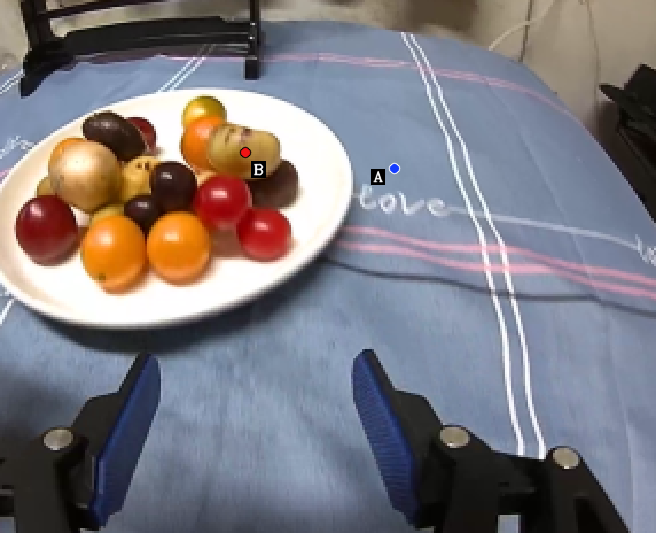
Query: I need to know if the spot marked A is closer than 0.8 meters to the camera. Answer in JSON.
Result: {"value": true}
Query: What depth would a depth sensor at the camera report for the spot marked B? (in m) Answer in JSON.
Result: {"value_m": 0.220}
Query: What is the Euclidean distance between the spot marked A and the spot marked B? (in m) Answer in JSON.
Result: {"value_m": 0.139}
